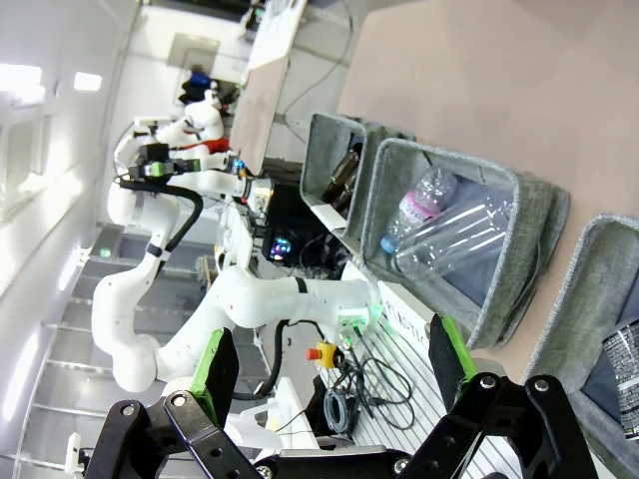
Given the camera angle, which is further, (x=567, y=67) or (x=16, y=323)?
(x=16, y=323)

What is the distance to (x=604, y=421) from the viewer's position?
26.6cm

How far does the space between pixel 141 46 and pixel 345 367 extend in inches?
202.14

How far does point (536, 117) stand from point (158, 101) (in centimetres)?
523.8

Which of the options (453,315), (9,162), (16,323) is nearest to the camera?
(453,315)

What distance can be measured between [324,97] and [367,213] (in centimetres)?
186.5

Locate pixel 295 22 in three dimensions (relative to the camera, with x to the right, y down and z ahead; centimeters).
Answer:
(-12.6, -112.8, 159.5)

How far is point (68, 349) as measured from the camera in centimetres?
317.4

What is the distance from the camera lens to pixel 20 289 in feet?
7.927

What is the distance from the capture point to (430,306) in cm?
53.4

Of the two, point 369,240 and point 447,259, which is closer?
point 447,259

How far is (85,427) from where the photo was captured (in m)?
2.669

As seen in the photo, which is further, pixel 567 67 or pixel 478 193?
pixel 478 193

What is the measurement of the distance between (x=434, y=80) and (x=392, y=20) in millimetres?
286

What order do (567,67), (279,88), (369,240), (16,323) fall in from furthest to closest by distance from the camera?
1. (16,323)
2. (279,88)
3. (369,240)
4. (567,67)

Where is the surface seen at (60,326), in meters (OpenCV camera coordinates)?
(-2.908, 0.898, 3.290)

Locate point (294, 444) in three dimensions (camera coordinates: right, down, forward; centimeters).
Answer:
(-8.0, 60.9, 100.8)

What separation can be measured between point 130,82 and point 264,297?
16.122 feet

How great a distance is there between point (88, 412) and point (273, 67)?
11.220 ft

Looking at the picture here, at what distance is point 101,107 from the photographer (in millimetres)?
3841

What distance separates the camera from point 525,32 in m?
0.413

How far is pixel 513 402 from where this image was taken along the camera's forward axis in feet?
0.299

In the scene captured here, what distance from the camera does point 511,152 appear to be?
1.472 feet
